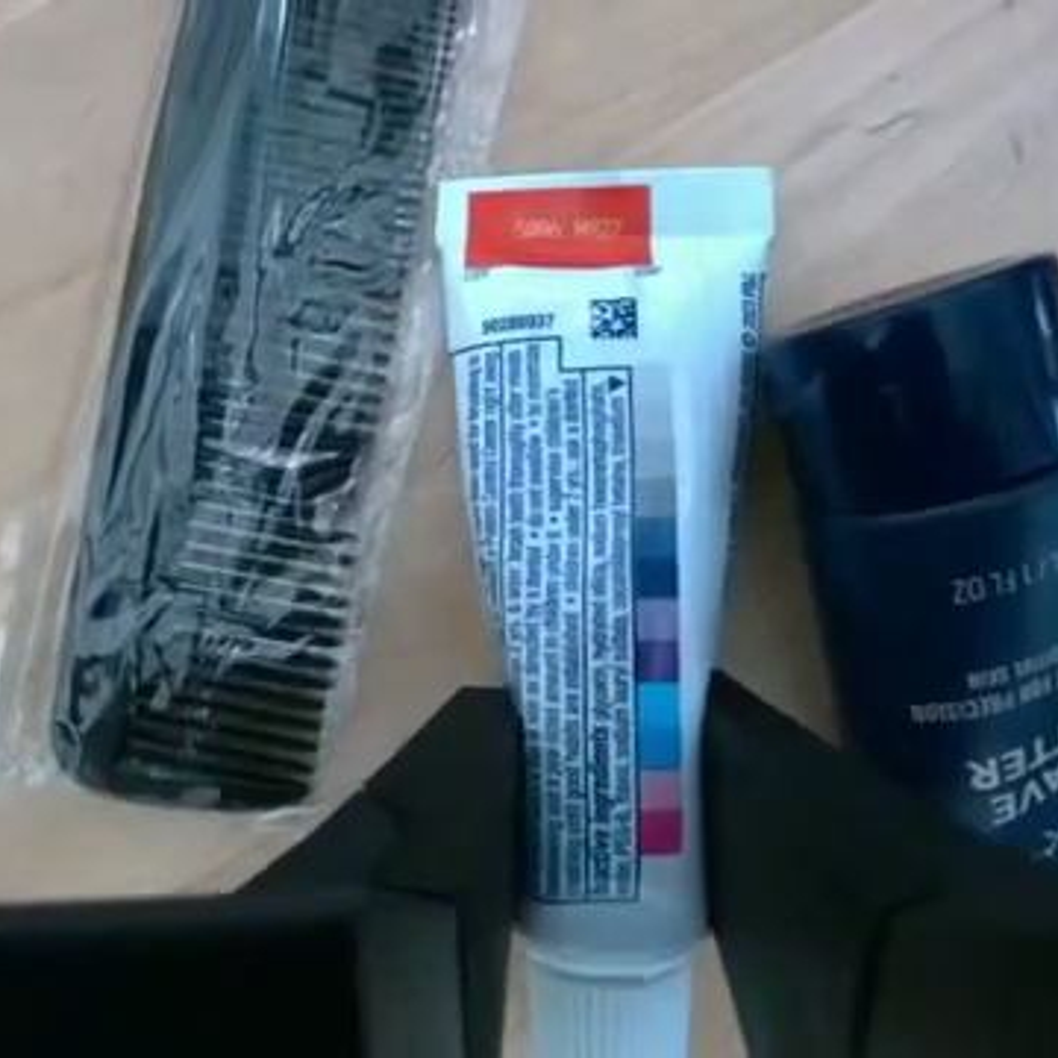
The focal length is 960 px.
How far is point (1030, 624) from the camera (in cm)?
8.2
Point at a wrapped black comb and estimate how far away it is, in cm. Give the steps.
Position in the image: (254, 386)
Endpoints: (109, 358), (390, 418)
Apparent size = √((390 - 109)² + (418 - 358)²) = 287 px
Real size ≈ 3.0 cm
Depth = focal length · real size / apparent size = 960 · 3.0 / 287 = 10.0 cm
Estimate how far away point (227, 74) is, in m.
0.098
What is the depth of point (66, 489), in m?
0.100
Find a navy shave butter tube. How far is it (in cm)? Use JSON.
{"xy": [991, 530], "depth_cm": 8.2}
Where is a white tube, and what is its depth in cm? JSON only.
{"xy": [577, 586], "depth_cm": 9.1}
